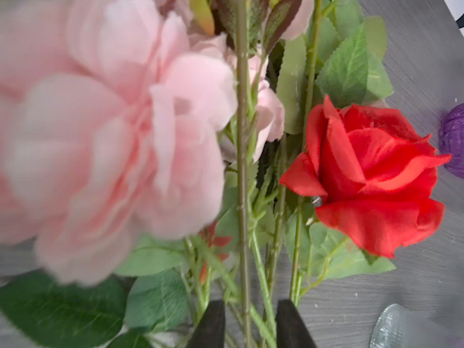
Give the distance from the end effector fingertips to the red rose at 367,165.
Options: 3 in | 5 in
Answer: 3 in
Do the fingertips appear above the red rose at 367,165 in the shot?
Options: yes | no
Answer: no
